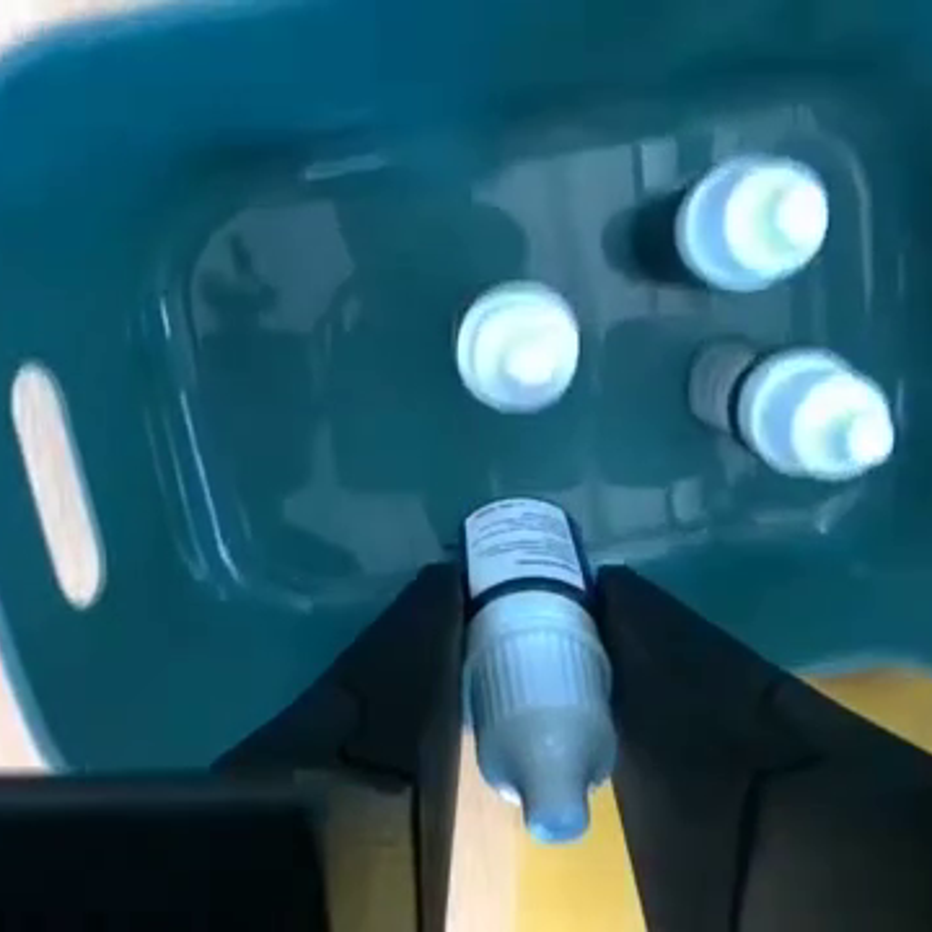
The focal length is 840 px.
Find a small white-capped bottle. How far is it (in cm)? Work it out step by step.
Position in the image: (788, 399)
Opposite edges: (786, 472), (797, 350)
Apparent size = √((797 - 786)² + (472 - 350)²) = 122 px
Physical size ≈ 1.8 cm
Distance = focal length · physical size / apparent size = 840 · 1.8 / 122 = 12.4 cm
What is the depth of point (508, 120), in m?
0.141
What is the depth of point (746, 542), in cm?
16.1
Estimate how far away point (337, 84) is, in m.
0.112
